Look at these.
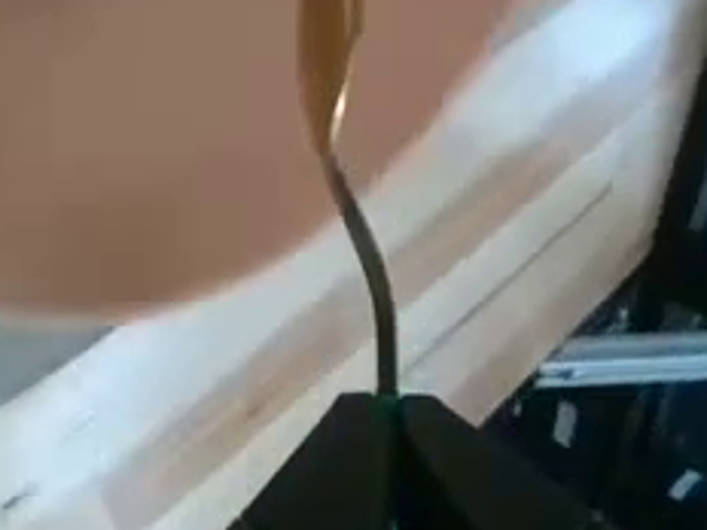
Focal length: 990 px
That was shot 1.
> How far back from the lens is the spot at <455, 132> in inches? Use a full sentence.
The spot at <455, 132> lies at roughly 13.2 inches from the camera.
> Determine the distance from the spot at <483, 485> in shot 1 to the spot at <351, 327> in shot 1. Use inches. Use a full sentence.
A straight line from the spot at <483, 485> in shot 1 to the spot at <351, 327> in shot 1 would be 10.4 inches long.
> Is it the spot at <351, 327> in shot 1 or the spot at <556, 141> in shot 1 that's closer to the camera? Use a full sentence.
For the spot at <351, 327> in shot 1 versus the spot at <556, 141> in shot 1, closer to the camera is the spot at <351, 327> in shot 1.
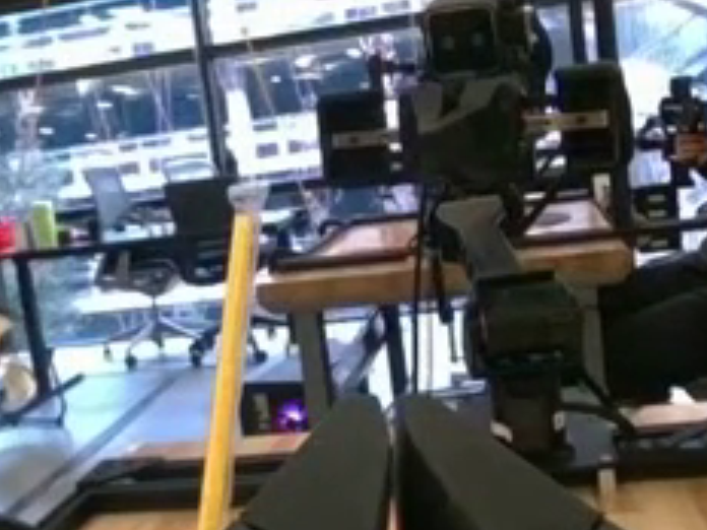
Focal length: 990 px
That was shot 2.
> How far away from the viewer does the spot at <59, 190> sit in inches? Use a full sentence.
The spot at <59, 190> has a depth from the camera of 187.1 inches.
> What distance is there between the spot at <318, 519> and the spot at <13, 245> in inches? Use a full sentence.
Between the spot at <318, 519> and the spot at <13, 245>, the distance is 176.7 inches.
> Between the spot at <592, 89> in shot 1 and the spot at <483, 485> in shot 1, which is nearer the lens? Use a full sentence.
In the comparison between the spot at <483, 485> in shot 1 and the spot at <592, 89> in shot 1, the closer to the camera is the spot at <483, 485> in shot 1.
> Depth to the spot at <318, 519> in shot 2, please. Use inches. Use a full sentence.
Relative to the camera, the spot at <318, 519> in shot 2 sits at a depth of 2.9 inches.
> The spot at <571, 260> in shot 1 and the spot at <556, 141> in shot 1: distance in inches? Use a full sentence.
The spot at <571, 260> in shot 1 and the spot at <556, 141> in shot 1 sit about 3.8 inches from each other.
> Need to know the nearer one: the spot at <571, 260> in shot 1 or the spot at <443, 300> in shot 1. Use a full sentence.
Comparing the spot at <571, 260> in shot 1 and the spot at <443, 300> in shot 1, the smaller distance from the camera belongs to the spot at <443, 300> in shot 1.
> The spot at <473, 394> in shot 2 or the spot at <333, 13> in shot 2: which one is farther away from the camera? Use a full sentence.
Ranking the spot at <473, 394> in shot 2 and the spot at <333, 13> in shot 2 by depth, the farther comes out as the spot at <333, 13> in shot 2.
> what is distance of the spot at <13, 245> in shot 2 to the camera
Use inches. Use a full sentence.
In camera coordinates, the spot at <13, 245> in shot 2 has a depth of 169.3 inches.
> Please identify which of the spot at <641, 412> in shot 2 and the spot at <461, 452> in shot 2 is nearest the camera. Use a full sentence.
Between the spot at <641, 412> in shot 2 and the spot at <461, 452> in shot 2, the one closer to the camera is the spot at <461, 452> in shot 2.
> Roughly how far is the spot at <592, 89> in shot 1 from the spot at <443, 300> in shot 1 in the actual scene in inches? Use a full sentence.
distance from the spot at <592, 89> in shot 1 to the spot at <443, 300> in shot 1 is roughly 4.2 inches
